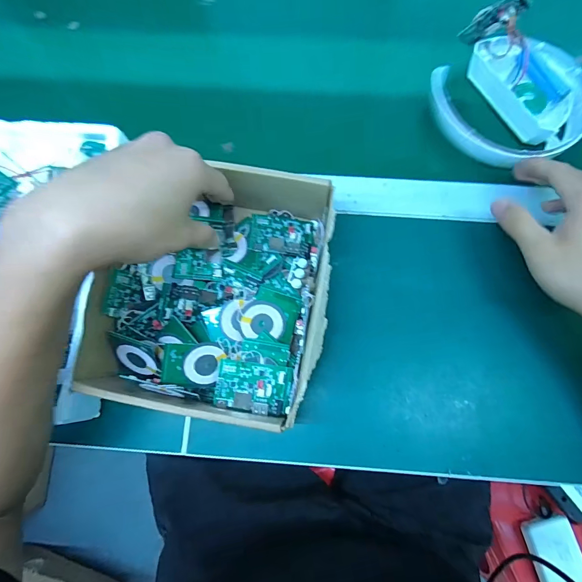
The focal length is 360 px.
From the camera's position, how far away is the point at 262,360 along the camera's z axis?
30.8 cm

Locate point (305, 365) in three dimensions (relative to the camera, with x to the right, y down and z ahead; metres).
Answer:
(0.011, 0.058, 0.276)

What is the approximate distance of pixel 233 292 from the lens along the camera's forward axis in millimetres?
337

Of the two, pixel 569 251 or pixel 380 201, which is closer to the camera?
pixel 569 251

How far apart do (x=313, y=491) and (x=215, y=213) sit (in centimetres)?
38.0

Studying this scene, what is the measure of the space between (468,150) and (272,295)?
25.5cm

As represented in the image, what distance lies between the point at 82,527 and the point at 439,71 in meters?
1.22

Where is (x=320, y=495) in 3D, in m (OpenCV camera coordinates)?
(0.040, 0.274, 0.467)

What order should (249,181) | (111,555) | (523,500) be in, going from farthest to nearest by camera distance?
(111,555) → (523,500) → (249,181)

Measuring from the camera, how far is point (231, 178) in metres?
0.37

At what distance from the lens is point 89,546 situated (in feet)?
2.98

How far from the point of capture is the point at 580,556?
0.51 m

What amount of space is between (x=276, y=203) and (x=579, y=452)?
376mm

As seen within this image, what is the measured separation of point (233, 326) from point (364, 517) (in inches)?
12.30

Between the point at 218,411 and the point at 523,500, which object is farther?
the point at 523,500

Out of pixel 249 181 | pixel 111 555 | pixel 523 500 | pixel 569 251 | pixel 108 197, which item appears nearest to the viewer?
pixel 108 197

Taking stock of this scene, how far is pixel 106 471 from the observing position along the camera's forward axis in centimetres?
97.1

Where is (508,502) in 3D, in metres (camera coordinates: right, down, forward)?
(0.360, 0.351, 0.563)

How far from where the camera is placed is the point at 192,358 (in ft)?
1.01

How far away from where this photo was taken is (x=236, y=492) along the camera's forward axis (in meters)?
0.45

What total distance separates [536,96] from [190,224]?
15.39 inches

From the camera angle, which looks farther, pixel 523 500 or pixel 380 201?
pixel 523 500

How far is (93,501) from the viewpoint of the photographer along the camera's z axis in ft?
3.10
